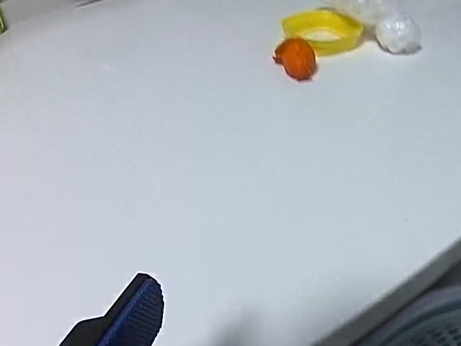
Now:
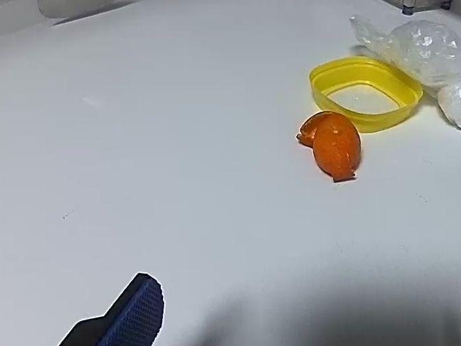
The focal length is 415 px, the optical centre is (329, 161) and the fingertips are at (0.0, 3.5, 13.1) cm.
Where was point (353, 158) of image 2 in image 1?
[311, 67]
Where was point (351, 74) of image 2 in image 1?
[313, 23]
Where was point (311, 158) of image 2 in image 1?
[280, 68]
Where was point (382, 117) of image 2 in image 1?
[332, 44]
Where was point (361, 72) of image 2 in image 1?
[321, 21]
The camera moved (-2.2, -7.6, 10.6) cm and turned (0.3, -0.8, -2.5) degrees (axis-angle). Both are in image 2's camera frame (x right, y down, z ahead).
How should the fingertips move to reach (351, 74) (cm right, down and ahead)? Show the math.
In image 1: (313, 23)
Lens distortion: too large to triangulate
Estimated depth ~ 31.4 cm
Right of the camera = (x - centre x) * depth / focal length = (351 - 329) * 31.4 / 415 = 1.7 cm
Down from the camera = (y - centre y) * depth / focal length = (74 - 161) * 31.4 / 415 = -6.6 cm
Offset = (right, down, depth) - fingertips = (1.7, -6.6, 31.4) - (0.0, 3.5, 13.1) = (1.7, -10.1, 18.3) cm
Would the fingertips close on that exact spot? no
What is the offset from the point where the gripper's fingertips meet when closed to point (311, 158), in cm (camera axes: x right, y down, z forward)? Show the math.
In image 1: (280, 68)
Lens distortion: small
Corrected for the turn = (280, 68) rotated by (-0.3, 0.8, 2.5) degrees = (290, 68)
Parallax in y = 68 - 158 = -90 px
Pixels from centre = 68 - 161 = -93 px
Depth = (focal length * move down - pixels from centre * move ahead) / parallax = (415 * (-7.6) - (-93) * 10.6) / (-90) = (-3154 - (-985.8)) / (-90) = -2168.2 / (-90) = 24.1 cm
Right of the camera = (x - centre x) * depth / focal length = (311 - 329) * 24.1 / 415 = -1.0 cm
Down from the camera = (y - centre y) * depth / focal length = (158 - 161) * 24.1 / 415 = -0.2 cm
Offset = (right, down, depth) - fingertips = (-1.0, -0.2, 24.1) - (0.0, 3.5, 13.1) = (-1.0, -3.7, 11.0) cm
Would the fingertips close on that exact spot? no
